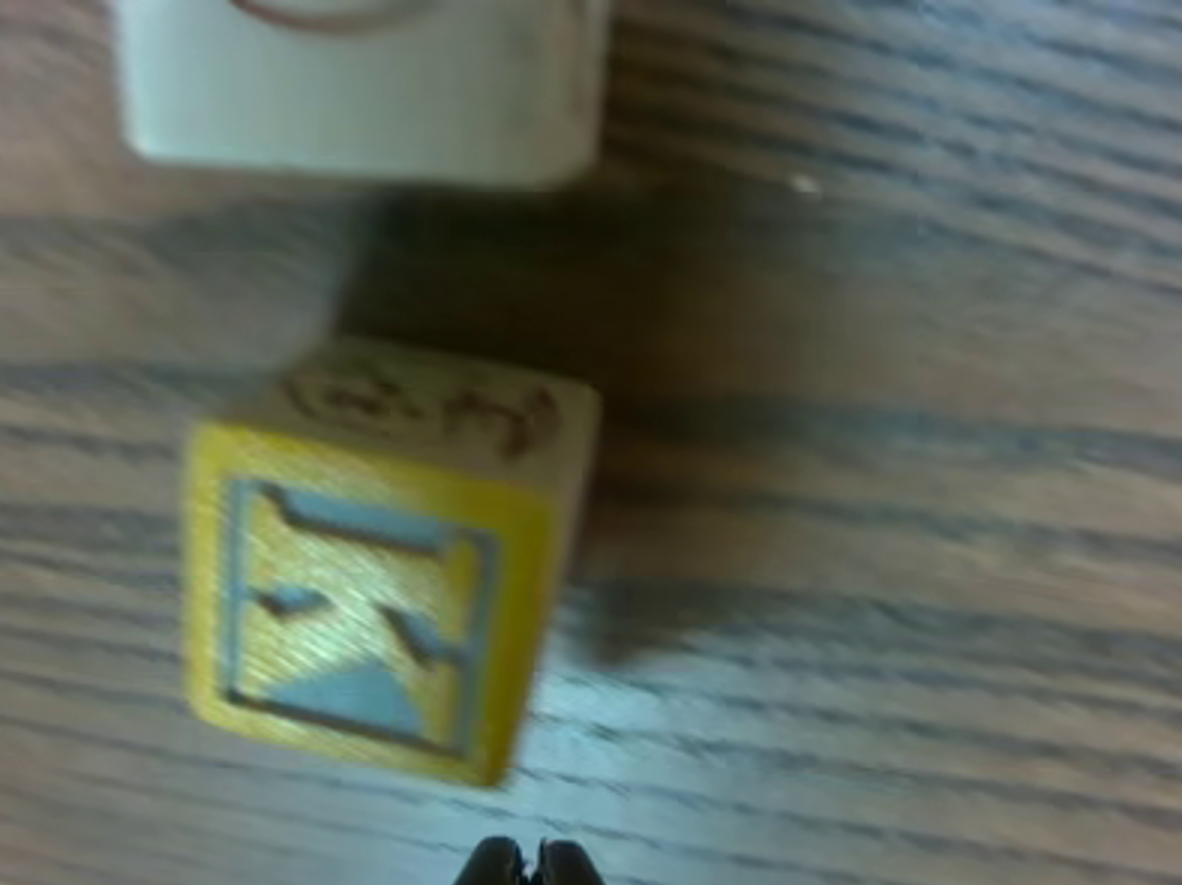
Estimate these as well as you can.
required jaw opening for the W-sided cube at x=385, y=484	31 millimeters
